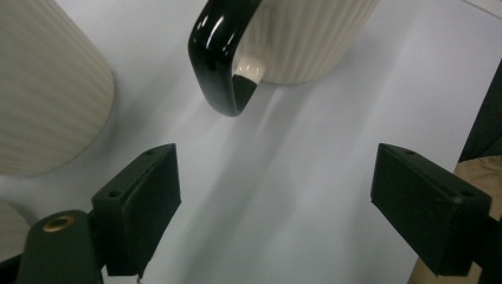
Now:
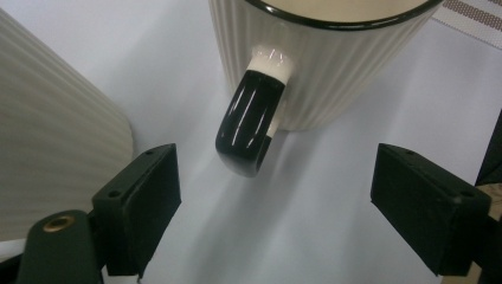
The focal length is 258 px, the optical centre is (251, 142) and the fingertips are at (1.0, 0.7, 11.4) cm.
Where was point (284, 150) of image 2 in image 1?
[271, 107]
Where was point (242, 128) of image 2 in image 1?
[216, 36]
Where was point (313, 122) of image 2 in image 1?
[300, 73]
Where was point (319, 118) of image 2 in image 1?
[306, 68]
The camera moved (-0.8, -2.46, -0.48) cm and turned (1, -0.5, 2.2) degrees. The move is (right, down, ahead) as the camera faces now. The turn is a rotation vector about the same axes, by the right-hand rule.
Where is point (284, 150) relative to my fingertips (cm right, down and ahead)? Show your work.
In image 1: (271, 107)
Lens distortion: small
Corrected for the turn = (271, 107) rotated by (-1, 0.5, -2.2) degrees = (272, 111)
Shift in y = 111 - 150 = -39 px
Pixels from centre = 111 - 142 = -31 px
Depth = (focal length · move down - pixels from centre · move ahead) / shift = (258 · (-2.46) - (-31) · (-0.48)) / (-39) = (-634.68 - 14.88) / (-39) = -649.56 / (-39) = 16.7 cm
Right of the camera = (x - centre x) · depth / focal length = (284 - 251) · 16.7 / 258 = 2.1 cm
Down from the camera = (y - centre y) · depth / focal length = (150 - 142) · 16.7 / 258 = 0.5 cm
From the fingertips = (right, down, depth) - fingertips = (2.1, 0.5, 16.7) - (1.0, 0.7, 11.4) = (1.1, -0.2, 5.3) cm
Would the fingertips close on that exact spot? no
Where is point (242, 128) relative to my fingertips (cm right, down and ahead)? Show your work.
In image 1: (216, 36)
Lens distortion: small
Corrected for the turn = (216, 36) rotated by (-1, 0.5, -2.2) degrees = (215, 43)
Shift in y = 43 - 128 = -85 px
Pixels from centre = 43 - 142 = -99 px
Depth = (focal length · move down - pixels from centre · move ahead) / shift = (258 · (-2.46) - (-99) · (-0.48)) / (-85) = (-634.68 - 47.52) / (-85) = -682.2 / (-85) = 8.0 cm
Right of the camera = (x - centre x) · depth / focal length = (242 - 251) · 8.0 / 258 = -0.3 cm
Down from the camera = (y - centre y) · depth / focal length = (128 - 142) · 8.0 / 258 = -0.4 cm
From the fingertips = (right, down, depth) - fingertips = (-0.3, -0.4, 8.0) - (1.0, 0.7, 11.4) = (-1.3, -1.1, -3.4) cm
Would the fingertips close on that exact spot? no
